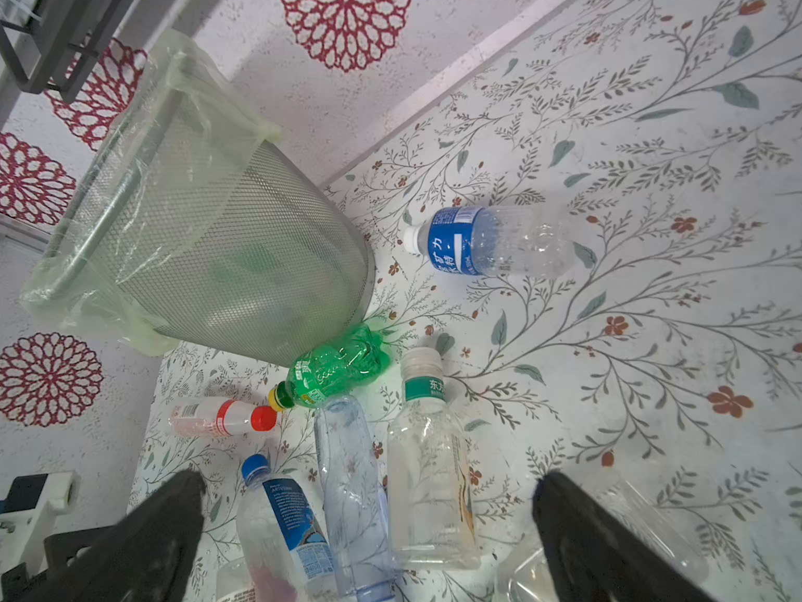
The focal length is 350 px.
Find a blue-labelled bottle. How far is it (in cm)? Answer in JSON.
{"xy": [453, 245], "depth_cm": 33.4}
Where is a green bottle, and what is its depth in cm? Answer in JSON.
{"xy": [349, 360], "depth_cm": 37.5}
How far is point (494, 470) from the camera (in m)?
0.293
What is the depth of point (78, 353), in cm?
73.0
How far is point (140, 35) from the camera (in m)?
0.476
